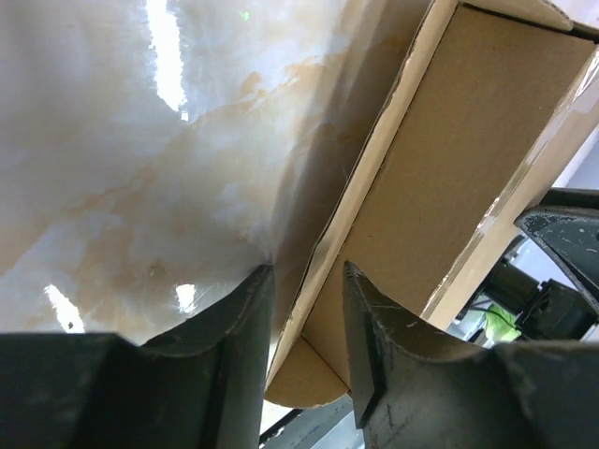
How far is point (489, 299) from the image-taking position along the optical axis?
1.841 feet

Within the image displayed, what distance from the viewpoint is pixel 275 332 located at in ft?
0.614

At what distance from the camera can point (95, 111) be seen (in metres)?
0.075

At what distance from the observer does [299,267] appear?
17.0 centimetres

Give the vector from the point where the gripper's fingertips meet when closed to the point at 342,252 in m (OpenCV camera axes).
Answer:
(0.017, -0.006, 0.027)

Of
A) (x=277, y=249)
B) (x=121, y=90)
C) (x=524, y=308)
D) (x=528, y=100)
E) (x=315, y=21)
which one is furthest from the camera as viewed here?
(x=524, y=308)

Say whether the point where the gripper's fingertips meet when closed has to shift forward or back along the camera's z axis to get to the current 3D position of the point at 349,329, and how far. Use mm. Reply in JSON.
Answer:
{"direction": "back", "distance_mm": 25}

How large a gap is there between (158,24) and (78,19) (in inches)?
0.57

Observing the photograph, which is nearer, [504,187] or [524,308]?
[504,187]

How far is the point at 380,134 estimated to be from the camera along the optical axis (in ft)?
0.469

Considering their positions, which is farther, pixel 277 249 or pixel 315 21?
pixel 277 249

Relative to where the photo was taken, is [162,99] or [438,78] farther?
[438,78]

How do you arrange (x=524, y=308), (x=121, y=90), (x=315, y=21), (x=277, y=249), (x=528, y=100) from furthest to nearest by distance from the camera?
(x=524, y=308)
(x=277, y=249)
(x=528, y=100)
(x=315, y=21)
(x=121, y=90)

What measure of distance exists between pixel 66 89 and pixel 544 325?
1.882ft

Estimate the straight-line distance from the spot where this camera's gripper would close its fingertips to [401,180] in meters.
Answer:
0.055

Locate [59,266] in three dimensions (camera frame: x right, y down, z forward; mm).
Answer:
(-60, 10, 88)

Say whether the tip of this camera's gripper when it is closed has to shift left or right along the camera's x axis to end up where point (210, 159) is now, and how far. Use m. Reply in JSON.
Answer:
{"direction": "left", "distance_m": 0.027}

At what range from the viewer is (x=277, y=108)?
0.107 meters

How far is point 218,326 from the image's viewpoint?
0.084 metres

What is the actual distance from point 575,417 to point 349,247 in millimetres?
144

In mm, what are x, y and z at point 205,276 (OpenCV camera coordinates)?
(-35, 18, 128)

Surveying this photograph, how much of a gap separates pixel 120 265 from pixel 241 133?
5.0cm

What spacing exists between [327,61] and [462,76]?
0.056m

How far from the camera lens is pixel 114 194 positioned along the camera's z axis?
0.088m

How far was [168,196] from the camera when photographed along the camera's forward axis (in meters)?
0.099

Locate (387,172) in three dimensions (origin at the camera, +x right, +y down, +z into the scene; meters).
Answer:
(0.035, -0.022, 0.156)
